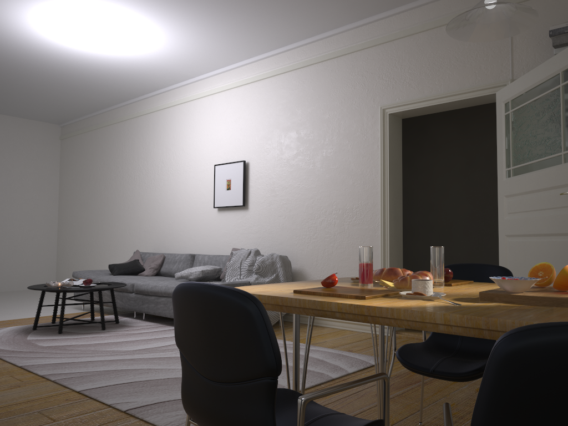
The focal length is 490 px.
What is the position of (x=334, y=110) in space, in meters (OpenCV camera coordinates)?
(0.34, -1.12, 5.32)

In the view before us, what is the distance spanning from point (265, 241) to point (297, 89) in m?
1.83

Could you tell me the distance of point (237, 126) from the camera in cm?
634

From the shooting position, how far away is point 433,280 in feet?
5.03

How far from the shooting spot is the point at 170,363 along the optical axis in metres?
3.60

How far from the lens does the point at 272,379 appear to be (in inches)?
39.9

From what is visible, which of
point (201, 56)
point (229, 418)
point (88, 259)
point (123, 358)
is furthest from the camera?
point (88, 259)

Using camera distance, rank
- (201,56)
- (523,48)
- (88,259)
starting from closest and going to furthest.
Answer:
(523,48) < (201,56) < (88,259)

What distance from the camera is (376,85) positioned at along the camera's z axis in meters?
4.99

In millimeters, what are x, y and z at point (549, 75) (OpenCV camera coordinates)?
(1693, -947, 3378)

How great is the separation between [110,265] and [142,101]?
9.09ft

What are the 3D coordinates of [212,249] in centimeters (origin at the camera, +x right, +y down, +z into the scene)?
(-122, 48, 655)

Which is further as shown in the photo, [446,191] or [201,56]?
[446,191]

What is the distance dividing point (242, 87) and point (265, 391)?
570cm

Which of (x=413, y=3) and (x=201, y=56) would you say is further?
(x=201, y=56)

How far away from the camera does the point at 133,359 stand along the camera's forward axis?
12.1 feet

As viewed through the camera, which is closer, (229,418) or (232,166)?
(229,418)

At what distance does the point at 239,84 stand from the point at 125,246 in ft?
11.3

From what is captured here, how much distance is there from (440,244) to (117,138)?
5.66m

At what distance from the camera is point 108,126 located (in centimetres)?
852

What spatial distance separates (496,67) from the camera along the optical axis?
4.21m

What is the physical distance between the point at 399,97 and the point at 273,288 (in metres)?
3.62

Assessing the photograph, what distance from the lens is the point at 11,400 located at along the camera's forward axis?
278 centimetres
